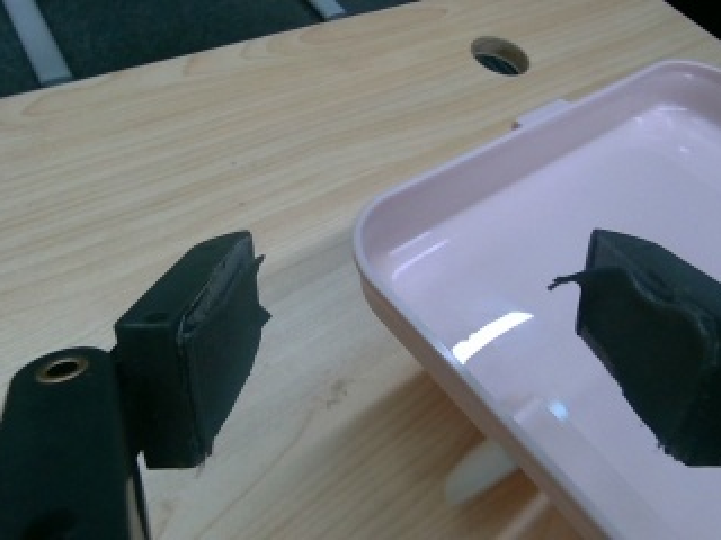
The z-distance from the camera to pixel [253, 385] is 219mm.
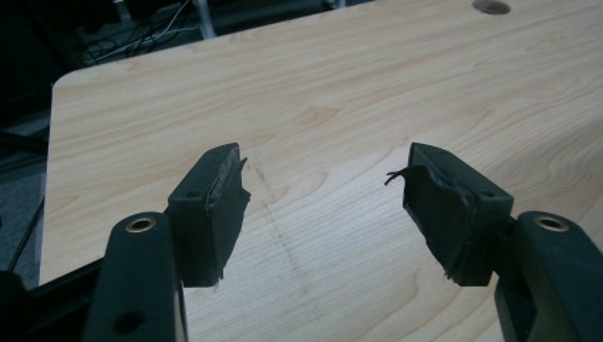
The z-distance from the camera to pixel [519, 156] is 258mm.
